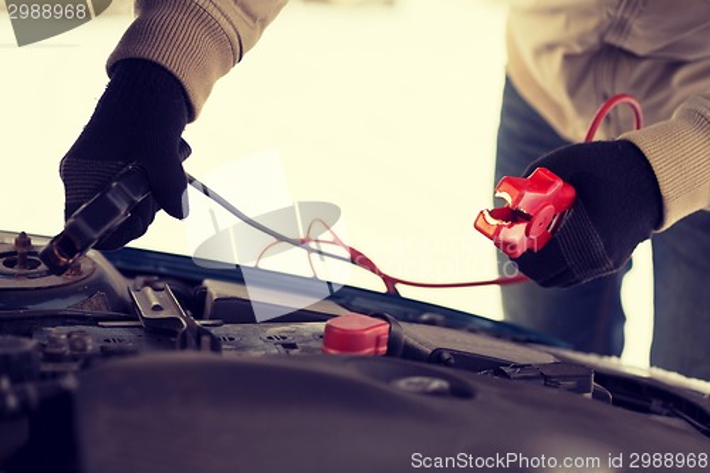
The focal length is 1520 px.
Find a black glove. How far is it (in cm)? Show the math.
Position in the image: (132, 139)
Endpoints: (107, 249), (152, 63)
Size in the image = √((152 - 107)² + (249 - 63)²) = 191 px
True size ≈ 17.9 cm
Distance = focal length × true size / size in the image = 1520 × 17.9 / 191 = 142.5 cm
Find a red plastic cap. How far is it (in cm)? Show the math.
Position in the image: (355, 335)
Endpoints: (323, 335), (388, 335)
Size in the image = 388 - 323 = 65 px
True size ≈ 5.4 cm
Distance = focal length × true size / size in the image = 1520 × 5.4 / 65 = 126.3 cm
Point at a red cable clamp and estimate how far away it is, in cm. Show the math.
Position in the image: (526, 212)
Endpoints: (493, 240), (563, 181)
Size in the image = √((563 - 493)² + (240 - 181)²) = 92 px
True size ≈ 8.1 cm
Distance = focal length × true size / size in the image = 1520 × 8.1 / 92 = 133.8 cm
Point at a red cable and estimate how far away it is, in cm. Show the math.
Position in the image: (500, 281)
Endpoints: (256, 264), (642, 122)
Size in the image = √((642 - 256)² + (264 - 122)²) = 411 px
True size ≈ 44.1 cm
Distance = focal length × true size / size in the image = 1520 × 44.1 / 411 = 163.1 cm
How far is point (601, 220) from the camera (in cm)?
137.7
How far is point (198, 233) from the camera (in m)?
1.604
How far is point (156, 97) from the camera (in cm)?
144.3
